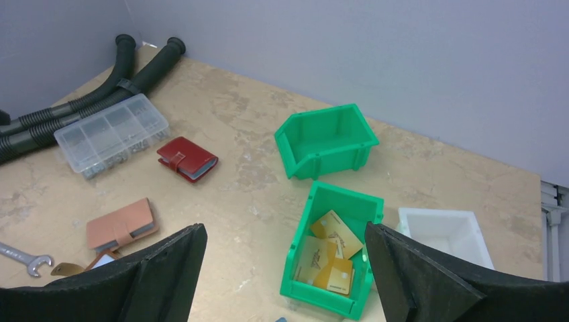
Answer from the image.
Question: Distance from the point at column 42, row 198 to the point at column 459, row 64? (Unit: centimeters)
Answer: Roughly 83.4 cm.

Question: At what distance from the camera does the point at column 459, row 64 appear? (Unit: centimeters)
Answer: That's 52.9 cm.

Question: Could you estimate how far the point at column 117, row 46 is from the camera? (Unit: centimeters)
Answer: The depth is 82.7 cm.

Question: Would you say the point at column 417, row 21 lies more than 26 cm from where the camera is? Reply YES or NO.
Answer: YES

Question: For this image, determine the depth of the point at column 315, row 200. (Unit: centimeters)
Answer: The camera is 49.4 cm from the point at column 315, row 200.

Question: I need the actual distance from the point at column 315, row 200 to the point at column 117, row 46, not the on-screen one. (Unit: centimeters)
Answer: approx 74.9 cm

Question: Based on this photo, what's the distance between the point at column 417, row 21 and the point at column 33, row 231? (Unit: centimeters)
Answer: 78.6 cm

